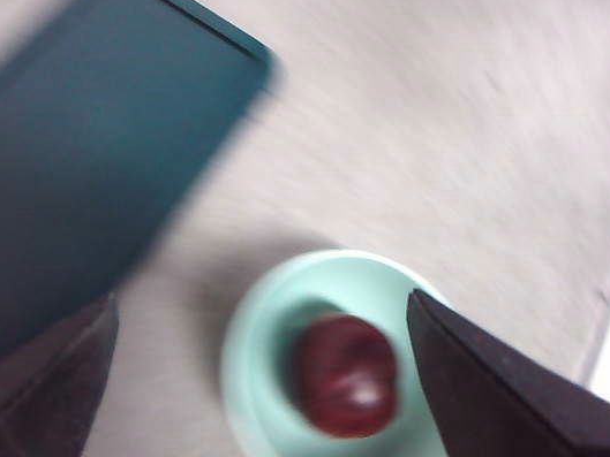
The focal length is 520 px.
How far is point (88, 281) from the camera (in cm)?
30.2
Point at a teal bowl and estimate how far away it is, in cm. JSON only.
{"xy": [364, 284], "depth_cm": 31.0}
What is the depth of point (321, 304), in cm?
30.7
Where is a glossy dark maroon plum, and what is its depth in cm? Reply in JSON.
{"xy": [344, 364], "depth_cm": 24.8}
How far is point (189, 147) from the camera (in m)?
0.34
